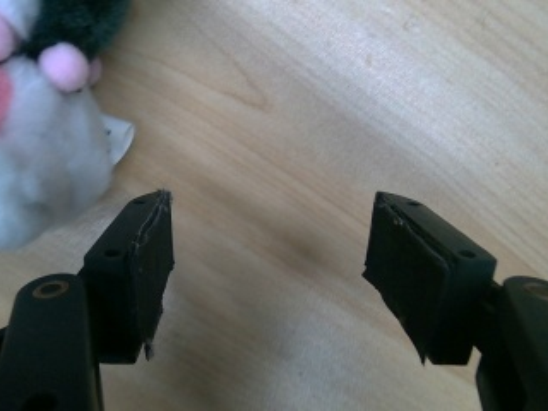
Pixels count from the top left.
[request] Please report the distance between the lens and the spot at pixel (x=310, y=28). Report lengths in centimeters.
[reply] 11.7
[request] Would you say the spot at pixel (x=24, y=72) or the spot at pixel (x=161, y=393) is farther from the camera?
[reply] spot at pixel (x=161, y=393)
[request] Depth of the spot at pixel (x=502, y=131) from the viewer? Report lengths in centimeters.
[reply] 13.0
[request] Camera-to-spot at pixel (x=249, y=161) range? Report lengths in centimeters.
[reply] 12.0
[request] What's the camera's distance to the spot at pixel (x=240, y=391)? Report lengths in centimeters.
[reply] 12.8
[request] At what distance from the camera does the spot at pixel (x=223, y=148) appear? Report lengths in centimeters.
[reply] 11.8
